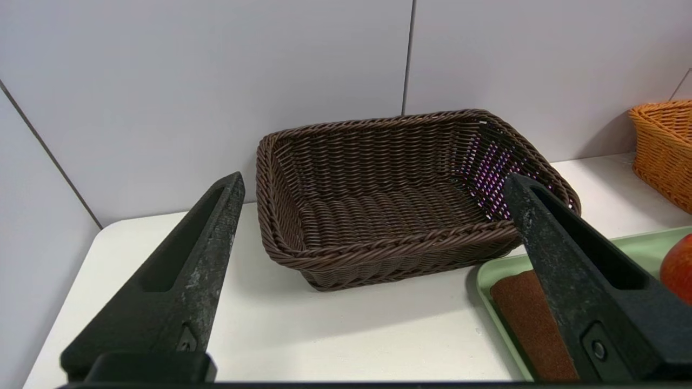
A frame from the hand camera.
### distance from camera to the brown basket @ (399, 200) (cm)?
46.0 centimeters

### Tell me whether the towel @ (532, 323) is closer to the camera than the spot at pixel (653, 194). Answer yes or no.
yes

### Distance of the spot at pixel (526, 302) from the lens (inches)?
11.9 inches

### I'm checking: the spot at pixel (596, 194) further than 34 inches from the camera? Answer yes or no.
no

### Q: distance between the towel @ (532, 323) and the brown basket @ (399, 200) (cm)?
21.3 centimeters

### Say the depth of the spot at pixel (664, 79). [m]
0.481 meters

